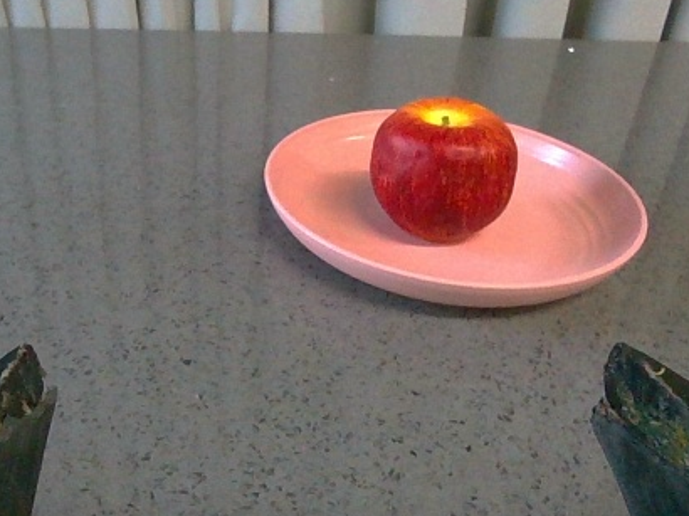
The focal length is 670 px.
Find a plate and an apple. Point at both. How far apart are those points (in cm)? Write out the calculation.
Plate: pixel (572, 224), depth ≈ 35.7 cm
Apple: pixel (444, 152), depth ≈ 30.8 cm
Difference across the image ≈ 9.0 cm
Depth difference = 35.7 − 30.8 = 4.9 cm
Straight-line distance = √(difference across the image² + depth difference²) = √(9.0² + 4.9²) = 10.2 cm
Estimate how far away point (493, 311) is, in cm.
30.5
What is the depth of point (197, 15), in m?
0.723
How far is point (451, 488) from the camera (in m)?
0.221
